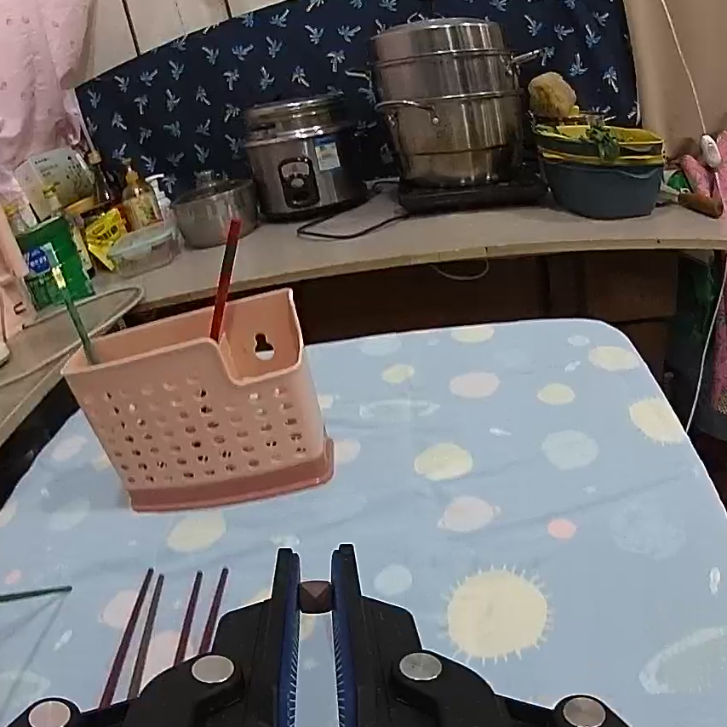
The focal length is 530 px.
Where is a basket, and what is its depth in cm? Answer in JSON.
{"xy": [197, 422], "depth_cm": 38.9}
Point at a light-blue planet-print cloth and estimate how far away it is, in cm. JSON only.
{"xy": [519, 488], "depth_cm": 36.2}
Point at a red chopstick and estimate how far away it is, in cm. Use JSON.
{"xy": [217, 318], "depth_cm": 37.1}
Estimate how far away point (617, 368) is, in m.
0.451
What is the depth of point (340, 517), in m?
0.385
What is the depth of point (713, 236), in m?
0.622
